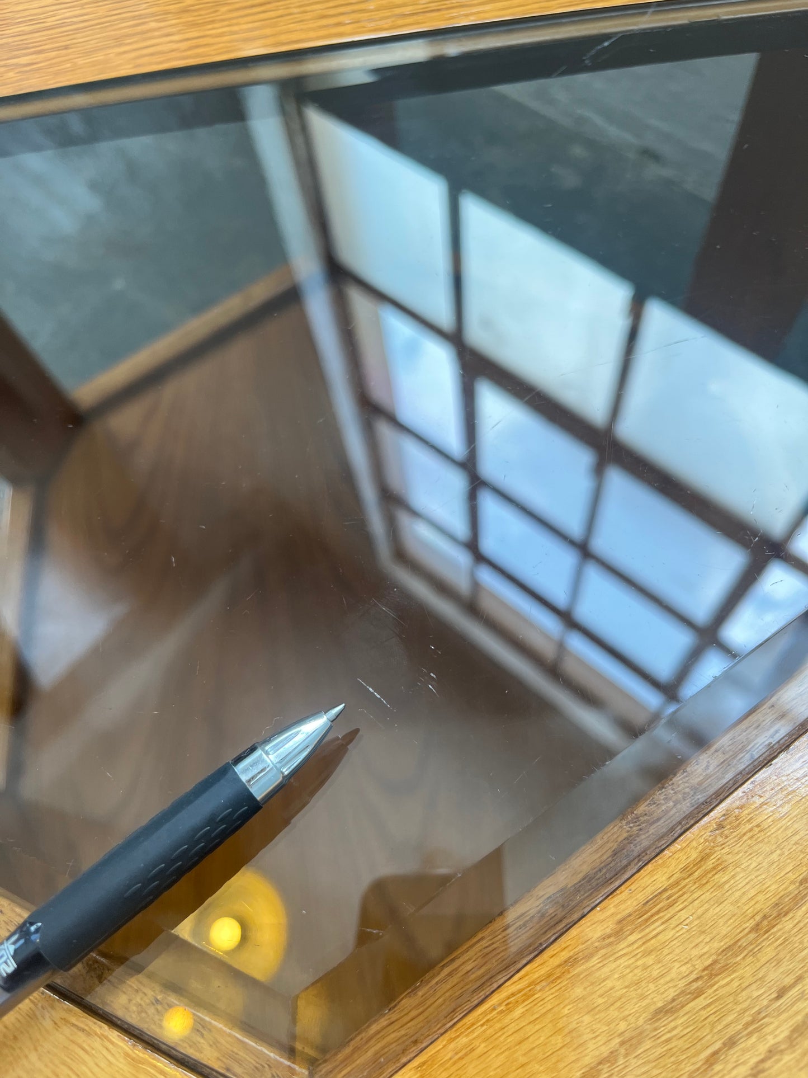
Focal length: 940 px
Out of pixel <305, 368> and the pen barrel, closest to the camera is the pen barrel.
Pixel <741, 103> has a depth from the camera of 9 in.
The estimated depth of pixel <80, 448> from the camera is 8 in.
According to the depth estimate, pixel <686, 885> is 6 in from the camera.
